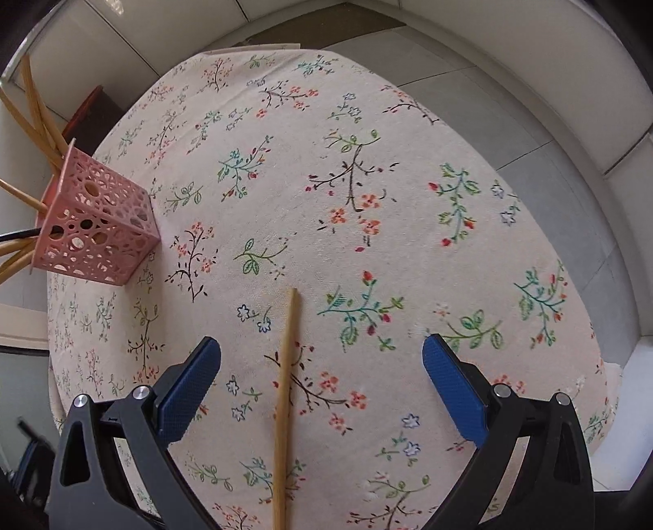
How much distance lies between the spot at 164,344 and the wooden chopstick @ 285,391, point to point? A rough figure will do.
Roughly 10 cm in a straight line.
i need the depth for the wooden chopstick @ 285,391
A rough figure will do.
Its depth is about 13 cm.
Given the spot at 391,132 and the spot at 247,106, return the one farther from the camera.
The spot at 247,106.
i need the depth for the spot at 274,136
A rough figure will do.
It's about 17 cm away.
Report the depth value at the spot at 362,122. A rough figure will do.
Depth: 15 cm.
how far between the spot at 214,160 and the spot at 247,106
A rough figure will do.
It comes to 6 cm.
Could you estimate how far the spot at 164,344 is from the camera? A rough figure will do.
Depth: 16 cm.
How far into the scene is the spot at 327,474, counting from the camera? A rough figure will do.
The depth is 11 cm.
